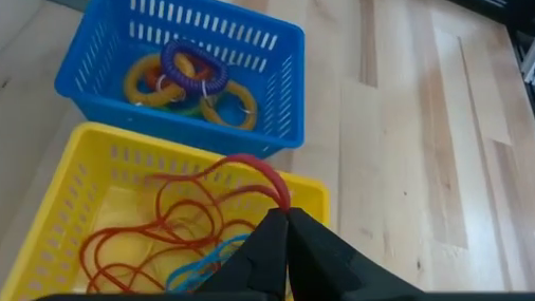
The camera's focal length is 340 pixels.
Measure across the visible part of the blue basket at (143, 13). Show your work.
True size: about 15.2 cm
Edge pixels: (75, 35), (302, 106)
Size in the image = sqrt((302 - 75)^2 + (106 - 35)^2) = 238 px
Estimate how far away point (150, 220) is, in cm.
22.9
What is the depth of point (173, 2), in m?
0.258
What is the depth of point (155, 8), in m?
0.262
